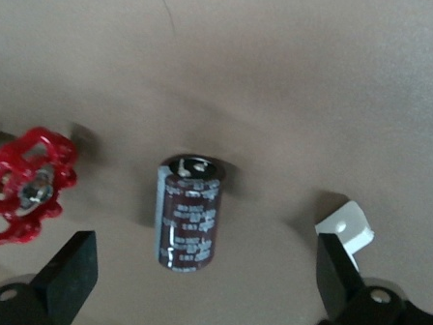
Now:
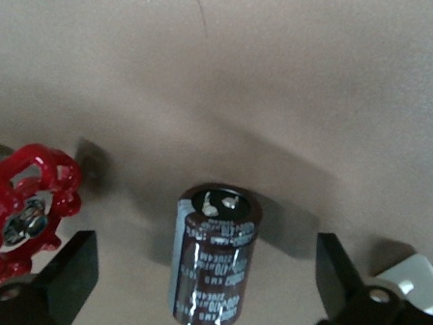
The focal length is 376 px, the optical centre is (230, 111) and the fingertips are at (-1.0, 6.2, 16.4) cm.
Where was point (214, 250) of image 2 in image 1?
[189, 202]
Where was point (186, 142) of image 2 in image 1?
[162, 121]
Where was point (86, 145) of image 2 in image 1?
[79, 129]
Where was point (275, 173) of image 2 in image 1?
[235, 142]
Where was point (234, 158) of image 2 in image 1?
[201, 132]
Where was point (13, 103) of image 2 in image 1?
[15, 97]
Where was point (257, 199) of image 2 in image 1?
[222, 165]
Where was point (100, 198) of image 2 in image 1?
[92, 173]
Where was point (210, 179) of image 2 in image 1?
[182, 150]
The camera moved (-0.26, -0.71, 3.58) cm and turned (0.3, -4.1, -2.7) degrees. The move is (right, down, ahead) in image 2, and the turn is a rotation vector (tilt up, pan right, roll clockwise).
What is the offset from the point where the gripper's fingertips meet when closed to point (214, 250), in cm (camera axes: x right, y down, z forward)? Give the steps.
Same point in image 1: (189, 202)
Lens distortion: small
Corrected for the turn = (189, 202) rotated by (-0.3, 4.1, 2.7) degrees = (212, 202)
Shift in y = 202 - 250 = -48 px
Pixels from centre = 202 - 111 = 91 px
Depth = (focal length · move down - pixels from centre · move ahead) / shift = (376 · (-0.71) - 91 · 3.58) / (-48) = (-266.96 - 325.78) / (-48) = -592.74 / (-48) = 12.3 cm
Right of the camera = (x - centre x) · depth / focal length = (214 - 230) · 12.3 / 376 = -0.5 cm
Down from the camera = (y - centre y) · depth / focal length = (250 - 111) · 12.3 / 376 = 4.5 cm
Offset = (right, down, depth) - fingertips = (-0.5, 4.5, 12.3) - (-1.0, 6.2, 16.4) = (0.5, -1.7, -4.1) cm
Between the fingers? no
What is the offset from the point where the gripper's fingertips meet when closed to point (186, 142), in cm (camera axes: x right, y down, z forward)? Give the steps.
Same point in image 1: (162, 121)
Lens distortion: small
Corrected for the turn = (162, 121) rotated by (-0.3, 4.1, 2.7) degrees = (189, 120)
Shift in y = 120 - 142 = -22 px
Pixels from centre = 120 - 111 = 9 px
Depth = (focal length · move down - pixels from centre · move ahead) / shift = (376 · (-0.71) - 9 · 3.58) / (-22) = (-266.96 - 32.22) / (-22) = -299.18 / (-22) = 13.6 cm
Right of the camera = (x - centre x) · depth / focal length = (186 - 230) · 13.6 / 376 = -1.6 cm
Down from the camera = (y - centre y) · depth / focal length = (142 - 111) · 13.6 / 376 = 1.1 cm
Offset = (right, down, depth) - fingertips = (-1.6, 1.1, 13.6) - (-1.0, 6.2, 16.4) = (-0.6, -5.1, -2.8) cm
Between the fingers? no
